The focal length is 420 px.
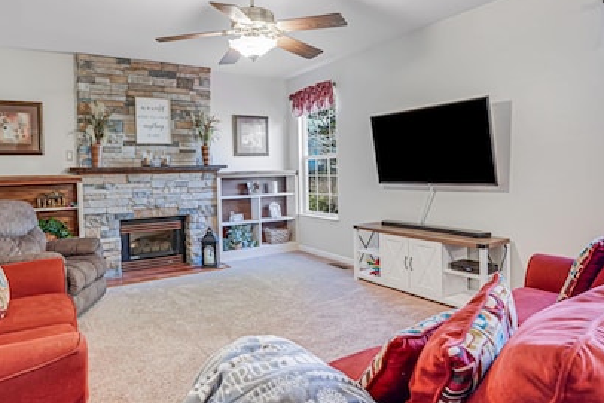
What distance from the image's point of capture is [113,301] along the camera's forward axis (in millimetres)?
4001

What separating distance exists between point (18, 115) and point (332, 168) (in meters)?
3.84

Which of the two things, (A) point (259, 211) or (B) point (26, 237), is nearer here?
(B) point (26, 237)

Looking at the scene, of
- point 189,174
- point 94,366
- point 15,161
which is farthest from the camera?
point 189,174

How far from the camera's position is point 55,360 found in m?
1.33

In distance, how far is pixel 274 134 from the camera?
20.8 feet

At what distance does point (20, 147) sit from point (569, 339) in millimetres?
5211

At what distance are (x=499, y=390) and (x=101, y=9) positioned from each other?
12.6 feet

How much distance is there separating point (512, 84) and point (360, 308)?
227 cm

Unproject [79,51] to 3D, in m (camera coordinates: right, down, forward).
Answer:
(-2.54, -1.72, 4.57)

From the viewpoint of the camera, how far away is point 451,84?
160 inches

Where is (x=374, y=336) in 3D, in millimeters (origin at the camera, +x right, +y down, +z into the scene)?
(506, 965, 3160)

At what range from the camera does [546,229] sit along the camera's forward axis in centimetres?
351

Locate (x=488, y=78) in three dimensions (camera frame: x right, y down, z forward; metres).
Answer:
(1.62, -1.09, 3.78)

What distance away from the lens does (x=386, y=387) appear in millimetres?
1080

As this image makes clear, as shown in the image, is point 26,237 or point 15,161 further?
point 15,161

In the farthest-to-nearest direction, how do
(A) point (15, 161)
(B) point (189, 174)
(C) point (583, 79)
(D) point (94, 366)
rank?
(B) point (189, 174) > (A) point (15, 161) > (C) point (583, 79) > (D) point (94, 366)

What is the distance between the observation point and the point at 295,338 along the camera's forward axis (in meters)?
3.09

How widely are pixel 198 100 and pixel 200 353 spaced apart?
361 centimetres

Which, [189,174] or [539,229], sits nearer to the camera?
[539,229]

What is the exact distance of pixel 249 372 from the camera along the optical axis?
105 centimetres

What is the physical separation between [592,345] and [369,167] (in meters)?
4.34

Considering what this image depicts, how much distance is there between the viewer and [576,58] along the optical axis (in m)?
3.21
